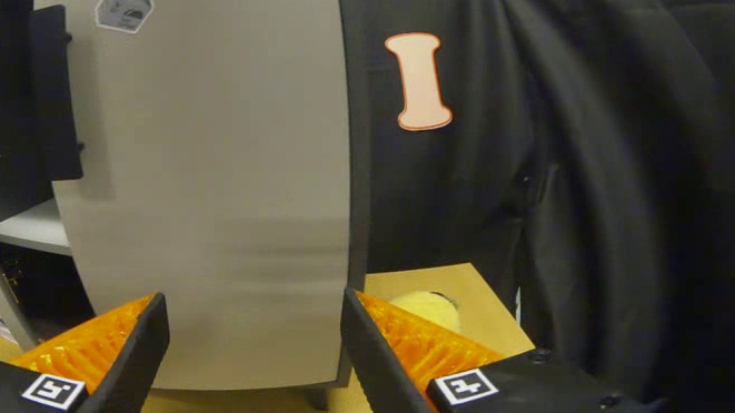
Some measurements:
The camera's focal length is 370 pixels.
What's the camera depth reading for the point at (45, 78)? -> Looks like 14.3 centimeters.
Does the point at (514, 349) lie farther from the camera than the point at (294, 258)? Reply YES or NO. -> YES
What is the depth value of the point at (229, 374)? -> The point at (229, 374) sits about 34.2 centimeters away.
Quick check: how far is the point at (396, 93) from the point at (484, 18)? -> About 45.5 centimeters.
